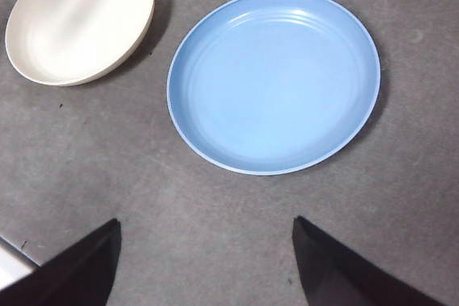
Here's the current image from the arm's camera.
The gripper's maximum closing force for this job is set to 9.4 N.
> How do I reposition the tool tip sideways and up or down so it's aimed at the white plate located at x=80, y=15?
In the plane perpendicular to the gripper's axis, the tool must move to align with the white plate located at x=80, y=15 by 16.1cm to the left and 5.3cm up.
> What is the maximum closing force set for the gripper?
9.4 N
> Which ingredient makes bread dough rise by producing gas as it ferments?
Yeast makes bread dough rise.
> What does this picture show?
A light blue round plate and a cream-white round dish sit on a grey surface, with two dark gripper fingers at the bottom edge.
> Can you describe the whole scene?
A camera looks down on a grey surface holding a light blue round plate near the top and a cream-white dish partly cut off in the upper left corner. Both dishes look empty. Two dark gripper fingers reach in from the bottom, and part of a white object shows at the lower left edge.
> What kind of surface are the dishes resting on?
They are resting on a flat, mottled grey surface.
